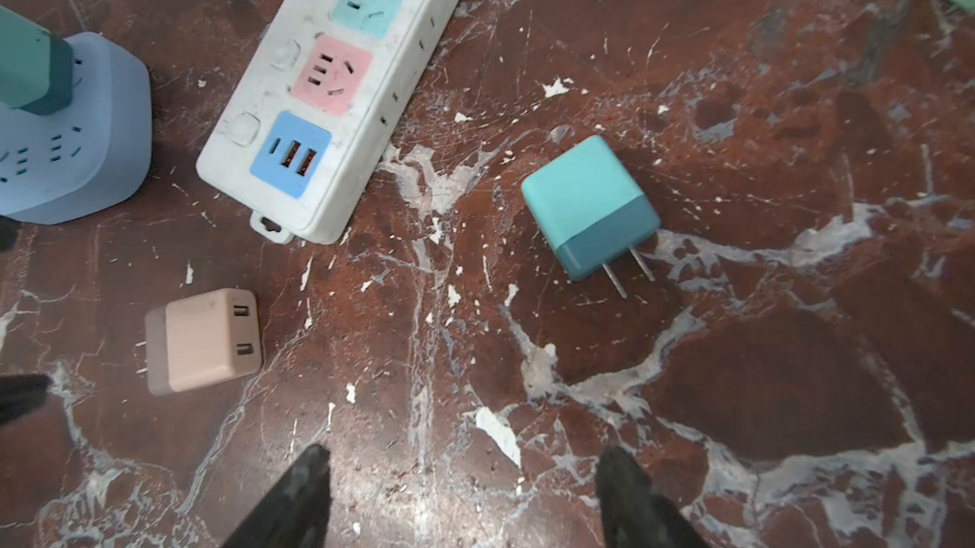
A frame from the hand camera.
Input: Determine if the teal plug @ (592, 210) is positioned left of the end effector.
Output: No.
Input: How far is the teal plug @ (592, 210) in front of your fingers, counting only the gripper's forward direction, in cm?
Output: 9.6
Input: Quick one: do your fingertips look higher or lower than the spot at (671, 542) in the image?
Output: Higher.
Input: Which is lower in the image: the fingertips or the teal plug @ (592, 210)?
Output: The fingertips.
